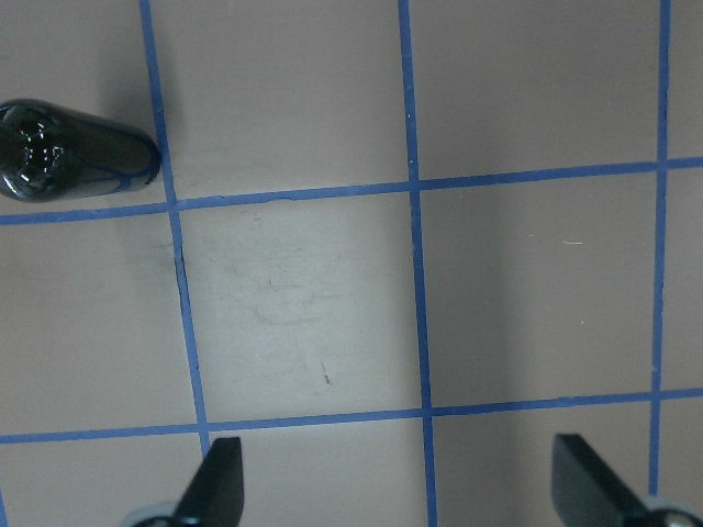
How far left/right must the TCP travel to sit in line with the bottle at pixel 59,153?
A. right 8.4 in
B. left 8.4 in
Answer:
B.
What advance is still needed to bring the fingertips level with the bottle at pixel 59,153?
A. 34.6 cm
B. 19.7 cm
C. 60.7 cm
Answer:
B.
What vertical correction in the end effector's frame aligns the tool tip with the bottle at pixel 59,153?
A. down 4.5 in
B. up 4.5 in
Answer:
B.
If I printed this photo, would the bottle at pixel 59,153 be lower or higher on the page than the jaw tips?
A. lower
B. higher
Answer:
B.
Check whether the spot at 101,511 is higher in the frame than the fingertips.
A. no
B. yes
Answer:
A.
